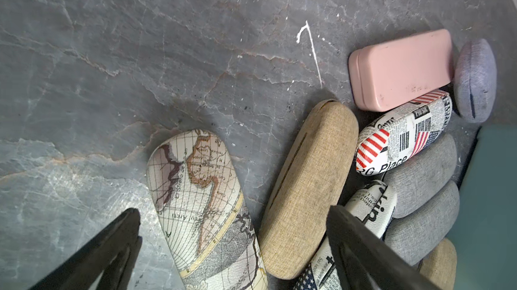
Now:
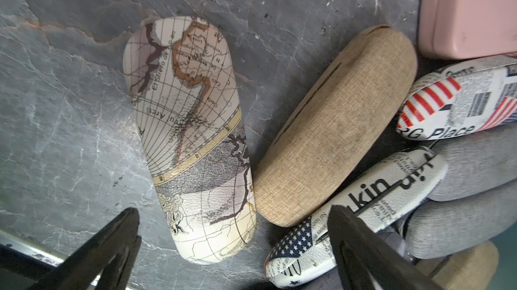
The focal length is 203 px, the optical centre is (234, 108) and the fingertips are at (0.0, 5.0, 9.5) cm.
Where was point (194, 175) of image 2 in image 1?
[214, 258]
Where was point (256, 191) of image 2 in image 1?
[264, 254]
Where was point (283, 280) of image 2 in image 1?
out of view
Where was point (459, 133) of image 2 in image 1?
[398, 163]
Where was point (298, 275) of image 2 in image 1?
out of view
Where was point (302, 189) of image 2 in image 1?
[299, 242]
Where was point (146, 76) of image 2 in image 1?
[169, 189]
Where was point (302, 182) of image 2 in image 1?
[298, 236]
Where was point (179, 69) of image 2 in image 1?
[194, 176]
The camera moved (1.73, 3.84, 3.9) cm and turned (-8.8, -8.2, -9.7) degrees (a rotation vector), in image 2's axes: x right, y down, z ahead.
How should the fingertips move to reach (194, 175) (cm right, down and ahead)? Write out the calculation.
Same point in image 1: (214, 258)
Lens distortion: small, but non-square pixels can throw off triangulation
Depth by eye ≈ 12.6 cm
Right of the camera ≈ -2.5 cm
Down from the camera ≈ 3.9 cm
Offset = (right, down, depth) - fingertips = (-2.5, 3.9, 12.6) - (0.0, 5.0, 9.5) = (-2.5, -1.1, 3.1) cm
Between the fingers? no
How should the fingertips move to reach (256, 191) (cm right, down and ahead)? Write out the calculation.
Same point in image 1: (264, 254)
Lens distortion: small, but non-square pixels can throw off triangulation
Depth by eye ≈ 14.9 cm
Right of the camera ≈ 1.6 cm
Down from the camera ≈ 5.8 cm
Offset = (right, down, depth) - fingertips = (1.6, 5.8, 14.9) - (0.0, 5.0, 9.5) = (1.6, 0.8, 5.4) cm
Between the fingers? no
